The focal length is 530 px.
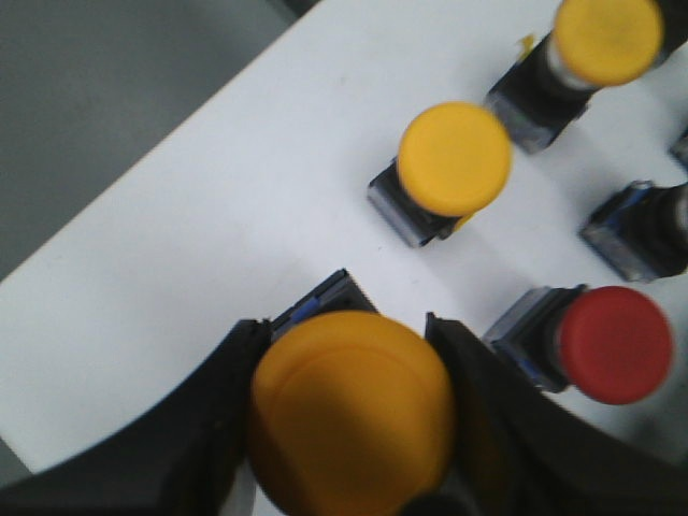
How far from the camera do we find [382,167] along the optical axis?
0.25 meters

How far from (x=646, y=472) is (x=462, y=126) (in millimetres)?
125

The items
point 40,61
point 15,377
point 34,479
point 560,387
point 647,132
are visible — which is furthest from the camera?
point 40,61

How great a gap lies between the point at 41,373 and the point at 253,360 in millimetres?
166

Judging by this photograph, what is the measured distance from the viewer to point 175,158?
0.790 feet

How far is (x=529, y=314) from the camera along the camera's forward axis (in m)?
0.21

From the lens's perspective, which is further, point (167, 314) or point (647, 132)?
point (647, 132)

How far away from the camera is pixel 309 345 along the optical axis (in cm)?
9.8

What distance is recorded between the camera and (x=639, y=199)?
0.706 ft

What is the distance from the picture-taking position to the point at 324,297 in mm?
163

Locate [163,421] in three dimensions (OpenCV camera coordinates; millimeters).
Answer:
(-26, 27, 77)

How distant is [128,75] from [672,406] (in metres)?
1.05

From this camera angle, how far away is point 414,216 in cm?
20.6

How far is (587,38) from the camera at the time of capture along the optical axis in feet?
0.59

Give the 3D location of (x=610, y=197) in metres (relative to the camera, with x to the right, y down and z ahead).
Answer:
(0.126, -0.018, 0.252)

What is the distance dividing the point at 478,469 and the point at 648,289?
0.20 meters

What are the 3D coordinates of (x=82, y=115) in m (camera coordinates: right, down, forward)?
(-0.503, -0.227, 1.017)

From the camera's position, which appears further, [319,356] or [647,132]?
[647,132]

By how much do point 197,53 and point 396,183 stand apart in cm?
96.3

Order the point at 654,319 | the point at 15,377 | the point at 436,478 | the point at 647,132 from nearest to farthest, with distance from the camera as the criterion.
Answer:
1. the point at 436,478
2. the point at 654,319
3. the point at 15,377
4. the point at 647,132

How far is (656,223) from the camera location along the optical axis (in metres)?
0.20

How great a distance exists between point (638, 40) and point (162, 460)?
192 mm

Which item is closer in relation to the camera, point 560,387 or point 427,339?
point 427,339
